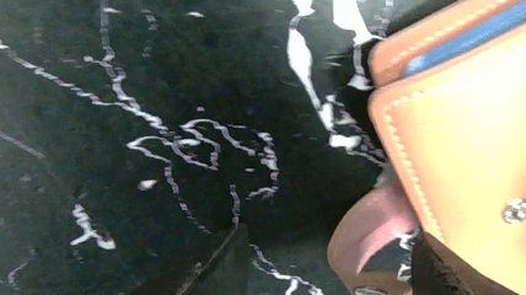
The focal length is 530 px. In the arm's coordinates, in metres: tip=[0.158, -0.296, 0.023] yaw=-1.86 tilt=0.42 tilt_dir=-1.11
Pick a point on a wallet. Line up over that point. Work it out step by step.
Wallet: at (515, 97)
Going straight down, the gripper lands at: (318, 221)
Error right in the image ≈ 0.042 m
Error up in the image ≈ 0.044 m
Image right, in the arm's axes = (cos(yaw), sin(yaw)) = (cos(-1.86), sin(-1.86)) = (-0.285, -0.958)
Image up, in the arm's axes = (-sin(yaw), cos(yaw)) = (0.958, -0.285)
Move = error right × image right + error up × image up = 0.042 × (-0.285, -0.958) + 0.044 × (0.958, -0.285) = (0.030, -0.053) m
New position = tip + move = (0.158, -0.296) + (0.030, -0.053) = (0.188, -0.349) m
Distance to move = √(0.030² + (-0.053)²) = 0.061 m
Lined up before the move (within 0.02 m)? 0.061 ≥ 0.02, so no
